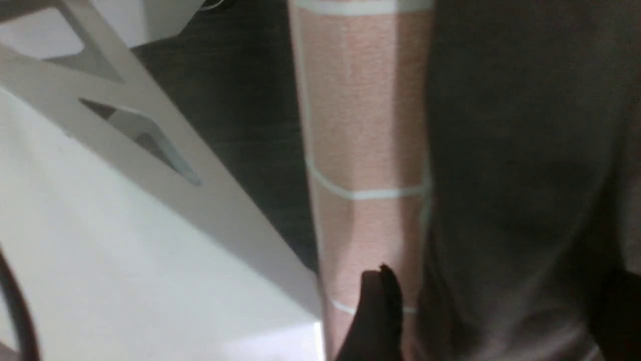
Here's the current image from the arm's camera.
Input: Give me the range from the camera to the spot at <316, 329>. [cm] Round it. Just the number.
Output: 17
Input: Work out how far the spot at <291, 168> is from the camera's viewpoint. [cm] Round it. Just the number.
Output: 88
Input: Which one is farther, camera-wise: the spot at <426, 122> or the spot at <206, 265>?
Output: spot at <206, 265>
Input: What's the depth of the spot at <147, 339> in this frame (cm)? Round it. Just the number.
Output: 17
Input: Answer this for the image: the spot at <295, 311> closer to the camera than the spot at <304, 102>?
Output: no
